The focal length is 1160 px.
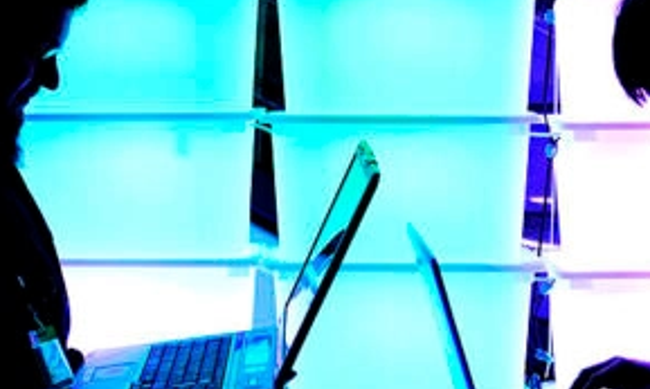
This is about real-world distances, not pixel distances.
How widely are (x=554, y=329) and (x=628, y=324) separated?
96 millimetres

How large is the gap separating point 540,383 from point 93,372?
2.54 ft

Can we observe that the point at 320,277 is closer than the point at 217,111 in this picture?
Yes

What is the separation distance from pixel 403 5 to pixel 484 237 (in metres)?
0.32

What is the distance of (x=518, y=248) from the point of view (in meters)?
1.55

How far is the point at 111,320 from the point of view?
1531mm

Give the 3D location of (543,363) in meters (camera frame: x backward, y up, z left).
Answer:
(-1.74, -0.25, -0.33)

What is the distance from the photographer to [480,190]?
1514mm

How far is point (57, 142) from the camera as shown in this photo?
1508 mm

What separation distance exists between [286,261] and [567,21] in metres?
0.48

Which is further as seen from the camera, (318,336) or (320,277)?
(318,336)

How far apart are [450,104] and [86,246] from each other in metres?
0.51

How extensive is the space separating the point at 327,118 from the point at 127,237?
0.31 meters

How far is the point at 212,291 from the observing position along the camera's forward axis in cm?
153

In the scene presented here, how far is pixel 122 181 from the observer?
1.52 meters

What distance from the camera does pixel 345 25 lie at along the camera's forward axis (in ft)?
4.93

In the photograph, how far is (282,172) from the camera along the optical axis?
1.54m

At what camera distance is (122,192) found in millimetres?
1521

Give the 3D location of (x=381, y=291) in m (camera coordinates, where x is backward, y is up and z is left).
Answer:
(-1.52, -0.13, -0.07)

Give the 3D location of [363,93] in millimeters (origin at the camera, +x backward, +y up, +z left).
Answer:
(-1514, 132, -50)

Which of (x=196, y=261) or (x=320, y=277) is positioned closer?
(x=320, y=277)
